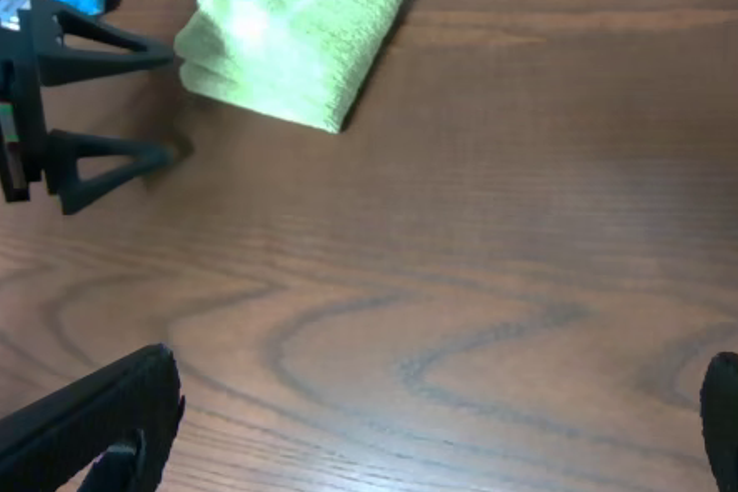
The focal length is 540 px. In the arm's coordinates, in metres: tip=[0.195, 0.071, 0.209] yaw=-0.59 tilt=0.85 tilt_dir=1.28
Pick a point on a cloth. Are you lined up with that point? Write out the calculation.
Cloth: pixel (279, 42)
Spot straight below the gripper: (564, 400)
Error right in the picture ≈ -0.174 m
Error up in the picture ≈ 0.233 m
Picture right, in the arm's axes = (cos(yaw), sin(yaw)) = (cos(-0.59), sin(-0.59)) = (0.831, -0.556)
Picture up, in the arm's axes = (-sin(yaw), cos(yaw)) = (0.556, 0.831)
Move = error right × picture right + error up × picture up = -0.174 × (0.831, -0.556) + 0.233 × (0.556, 0.831) = (-0.015, 0.290) m
New position = tip + move = (0.195, 0.071) + (-0.015, 0.290) = (0.180, 0.361) m
Distance to move = √((-0.015)² + 0.290²) = 0.290 m
Lined up (within 0.02 m)? 0.290 ≥ 0.02, so no
